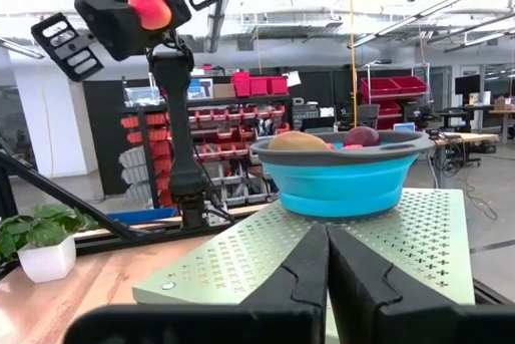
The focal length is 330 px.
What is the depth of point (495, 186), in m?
4.058
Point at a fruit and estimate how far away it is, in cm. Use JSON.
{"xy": [363, 135], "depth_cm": 41.6}
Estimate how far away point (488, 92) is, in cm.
505.1
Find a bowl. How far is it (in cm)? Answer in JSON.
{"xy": [341, 184], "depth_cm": 30.7}
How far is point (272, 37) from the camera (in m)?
5.028
